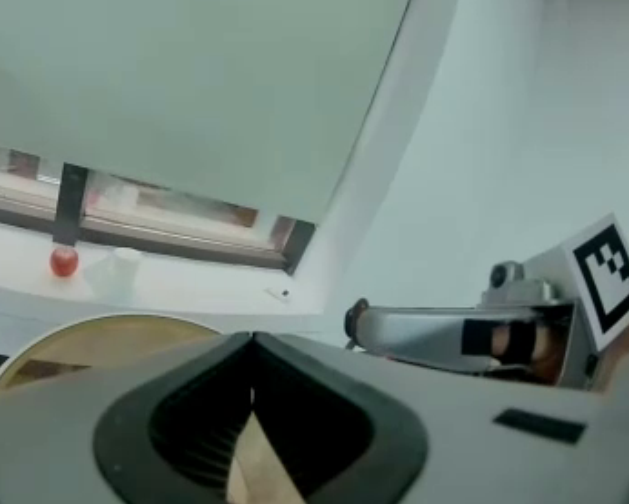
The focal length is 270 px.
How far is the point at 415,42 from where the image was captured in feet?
2.832

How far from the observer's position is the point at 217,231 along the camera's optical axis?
3.782ft

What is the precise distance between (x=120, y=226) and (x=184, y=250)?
253 millimetres

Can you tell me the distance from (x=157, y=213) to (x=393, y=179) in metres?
0.920

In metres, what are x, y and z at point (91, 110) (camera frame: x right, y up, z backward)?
(-0.557, 0.349, -0.488)

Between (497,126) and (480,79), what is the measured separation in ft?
1.102

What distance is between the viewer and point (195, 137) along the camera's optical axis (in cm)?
68.7

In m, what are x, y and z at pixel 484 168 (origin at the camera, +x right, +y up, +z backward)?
(0.888, 0.393, -1.315)

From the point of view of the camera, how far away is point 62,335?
0.404m

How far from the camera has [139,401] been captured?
0.183 ft

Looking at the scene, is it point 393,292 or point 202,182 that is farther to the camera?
point 393,292

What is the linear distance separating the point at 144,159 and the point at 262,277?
0.668 metres

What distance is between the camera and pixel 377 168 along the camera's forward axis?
0.988 meters

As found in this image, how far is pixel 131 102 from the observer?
53.9 centimetres

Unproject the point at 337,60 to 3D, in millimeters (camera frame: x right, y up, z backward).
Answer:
(104, 643, -811)

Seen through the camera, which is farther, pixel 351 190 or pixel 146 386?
pixel 351 190

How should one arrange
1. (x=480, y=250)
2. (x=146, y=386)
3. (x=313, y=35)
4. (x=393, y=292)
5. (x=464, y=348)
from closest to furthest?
(x=146, y=386)
(x=464, y=348)
(x=313, y=35)
(x=393, y=292)
(x=480, y=250)

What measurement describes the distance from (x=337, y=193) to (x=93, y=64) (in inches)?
37.63

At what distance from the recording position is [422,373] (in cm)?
7.8

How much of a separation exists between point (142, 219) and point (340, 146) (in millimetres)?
832

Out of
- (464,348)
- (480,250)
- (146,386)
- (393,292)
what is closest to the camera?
(146,386)

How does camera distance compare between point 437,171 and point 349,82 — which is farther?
point 437,171

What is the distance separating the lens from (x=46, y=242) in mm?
601
